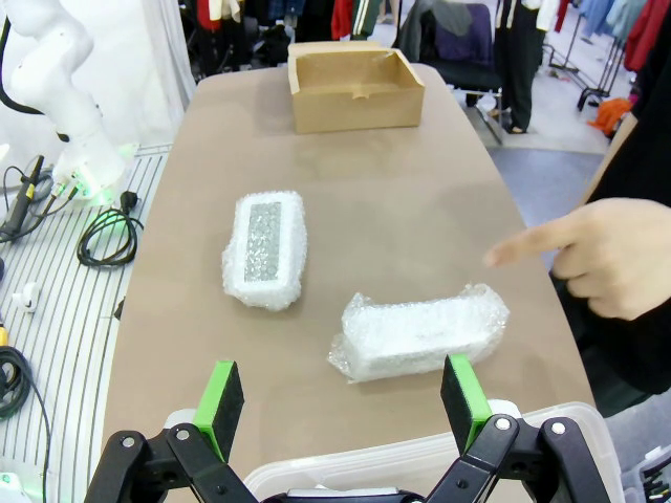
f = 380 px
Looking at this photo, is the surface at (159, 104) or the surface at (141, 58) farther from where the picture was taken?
surface at (159, 104)
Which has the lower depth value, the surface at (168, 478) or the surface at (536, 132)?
surface at (168, 478)
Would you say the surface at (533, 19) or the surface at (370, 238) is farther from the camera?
surface at (533, 19)
